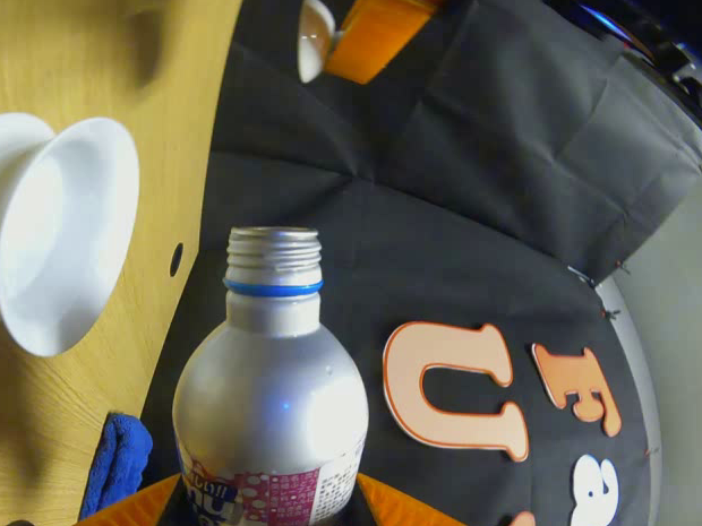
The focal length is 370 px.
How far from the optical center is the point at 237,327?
93mm

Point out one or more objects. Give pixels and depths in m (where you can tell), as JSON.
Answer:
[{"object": "teacup", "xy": [52, 234]}, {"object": "water bottle", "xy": [270, 415]}, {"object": "lid", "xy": [314, 39]}, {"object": "towel", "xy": [114, 460], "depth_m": 0.221}]

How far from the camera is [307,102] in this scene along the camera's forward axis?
0.71 metres

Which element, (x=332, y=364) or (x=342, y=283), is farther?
(x=342, y=283)

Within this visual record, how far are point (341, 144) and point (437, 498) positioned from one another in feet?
2.67

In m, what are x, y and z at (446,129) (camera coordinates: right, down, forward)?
(0.248, -0.373, 0.823)

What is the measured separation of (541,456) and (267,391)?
0.75 meters

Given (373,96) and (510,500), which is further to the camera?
(373,96)

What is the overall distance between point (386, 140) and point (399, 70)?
8.62 inches

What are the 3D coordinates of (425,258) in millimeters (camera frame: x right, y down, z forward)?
(175, -16, 848)

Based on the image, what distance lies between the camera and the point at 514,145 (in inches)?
33.86

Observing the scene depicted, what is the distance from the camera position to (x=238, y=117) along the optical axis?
70.1 cm

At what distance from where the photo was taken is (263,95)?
0.68 metres

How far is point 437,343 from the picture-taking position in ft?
2.21

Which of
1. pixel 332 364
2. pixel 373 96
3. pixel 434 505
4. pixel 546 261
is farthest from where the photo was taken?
pixel 546 261

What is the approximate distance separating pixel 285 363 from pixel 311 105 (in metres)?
0.76

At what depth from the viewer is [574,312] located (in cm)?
104.2

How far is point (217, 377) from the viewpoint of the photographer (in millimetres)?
84
